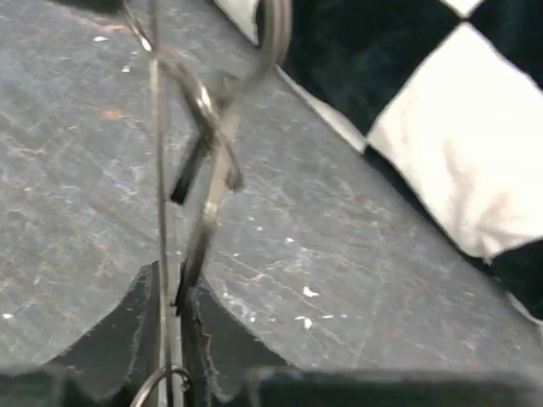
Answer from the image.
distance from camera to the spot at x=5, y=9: 48.4 centimetres
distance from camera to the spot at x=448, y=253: 46.7 centimetres
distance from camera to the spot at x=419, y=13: 38.8 centimetres
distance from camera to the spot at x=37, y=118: 43.0 centimetres
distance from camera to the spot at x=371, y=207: 47.2 centimetres
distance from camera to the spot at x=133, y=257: 38.9 centimetres
